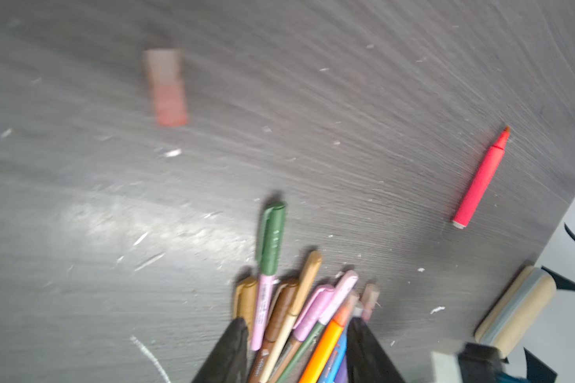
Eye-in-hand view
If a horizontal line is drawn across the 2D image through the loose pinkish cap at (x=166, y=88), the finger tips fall below it.
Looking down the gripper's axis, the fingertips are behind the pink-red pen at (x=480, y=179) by 22 cm.
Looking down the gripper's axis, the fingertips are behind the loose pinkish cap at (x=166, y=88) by 9 cm.
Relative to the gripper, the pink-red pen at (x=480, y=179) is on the right.
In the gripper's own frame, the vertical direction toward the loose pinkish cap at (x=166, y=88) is up.
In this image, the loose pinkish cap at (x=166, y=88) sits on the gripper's left.
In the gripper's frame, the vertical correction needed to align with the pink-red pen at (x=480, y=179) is 5 cm down.
